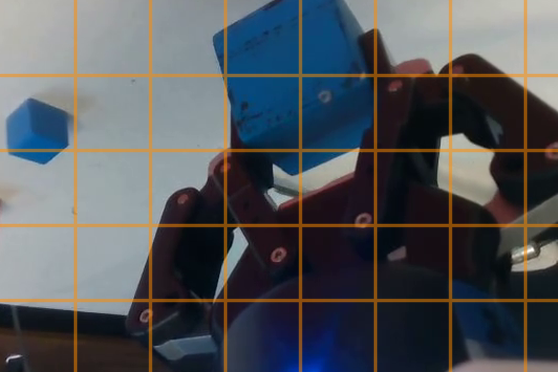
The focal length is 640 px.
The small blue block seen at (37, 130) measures 4.6 cm across.
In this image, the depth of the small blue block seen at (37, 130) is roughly 41.1 cm.
